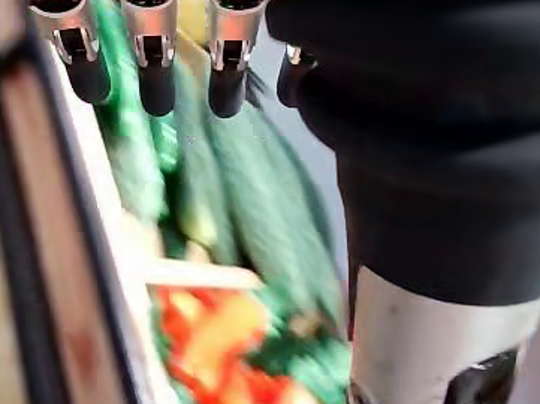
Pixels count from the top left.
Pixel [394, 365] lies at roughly 0.081 m from the camera.
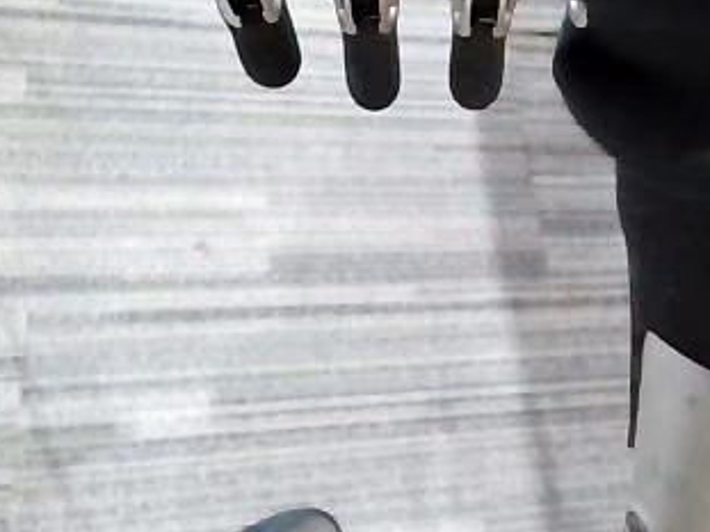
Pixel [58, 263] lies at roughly 0.679 m from the camera.
